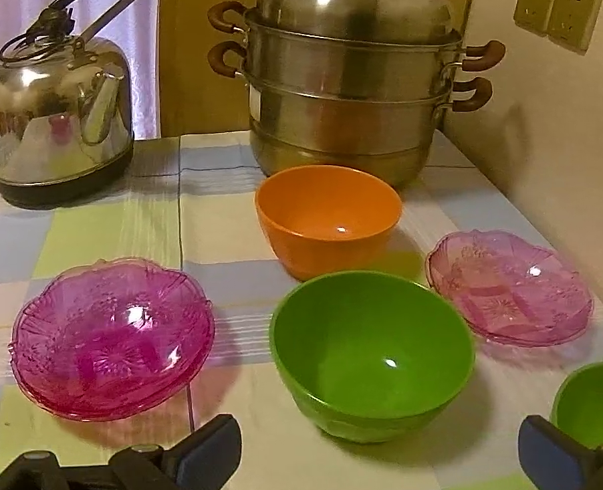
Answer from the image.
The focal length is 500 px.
### Determine whether the green bowl at <374, 345> is located at a distance greater than 0.3 meters from the camera. Write 1 for yes and 0 for no.
1

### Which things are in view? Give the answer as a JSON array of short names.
["metal kettle", "stacked steamer pot", "orange bowl", "large green bowl", "partly visible green bowl", "dark pink translucent dish", "light pink translucent dish", "checked tablecloth", "wall outlets", "curtain", "gripper fingers"]

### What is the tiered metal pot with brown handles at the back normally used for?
Steaming food

### Which is further off, the steel kettle at <59, 125> or the spot at <144, 126>?
the spot at <144, 126>

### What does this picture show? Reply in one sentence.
A gripper reaches toward a table with a checked cloth, where green and orange bowls and pink translucent dishes sit in front of a metal kettle and a stacked steamer pot.

### Are the camera and the spot at <333, 259> less than 0.8 meters apart? Write 1 for yes and 0 for no.
1

